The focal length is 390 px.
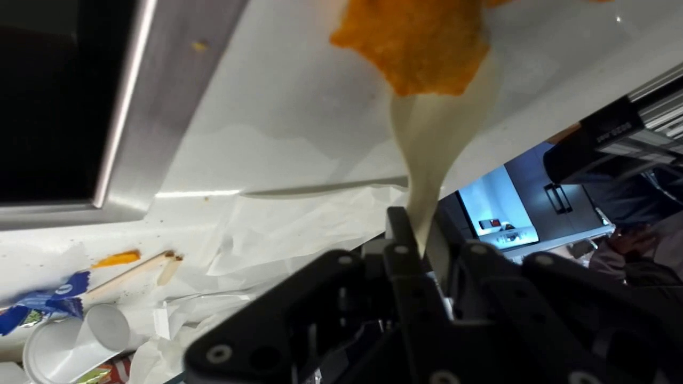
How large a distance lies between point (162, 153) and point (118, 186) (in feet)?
0.081

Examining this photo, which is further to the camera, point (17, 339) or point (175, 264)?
point (17, 339)

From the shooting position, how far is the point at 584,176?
1.441ft

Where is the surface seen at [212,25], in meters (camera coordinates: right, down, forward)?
(-0.028, -0.035, 0.082)

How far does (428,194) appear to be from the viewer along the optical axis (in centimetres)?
15.5

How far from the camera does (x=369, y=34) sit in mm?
100

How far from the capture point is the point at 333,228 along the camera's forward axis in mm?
267

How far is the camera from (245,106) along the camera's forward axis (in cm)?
11.4

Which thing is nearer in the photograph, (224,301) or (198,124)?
(198,124)

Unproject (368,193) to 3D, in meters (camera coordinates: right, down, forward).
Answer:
(0.013, 0.000, 0.210)

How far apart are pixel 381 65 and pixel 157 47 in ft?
0.196

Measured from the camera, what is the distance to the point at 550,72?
14.9 centimetres

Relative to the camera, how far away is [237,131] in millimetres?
124

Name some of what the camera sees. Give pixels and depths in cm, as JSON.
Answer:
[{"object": "orange corn chip", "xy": [417, 43], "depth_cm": 11.2}, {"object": "pale cream spoon", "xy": [432, 138], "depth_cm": 14.8}]

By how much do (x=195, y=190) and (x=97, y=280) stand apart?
122 millimetres

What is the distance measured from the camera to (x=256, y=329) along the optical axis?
0.091 m

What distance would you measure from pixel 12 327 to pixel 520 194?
2496mm

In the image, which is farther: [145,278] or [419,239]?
[145,278]
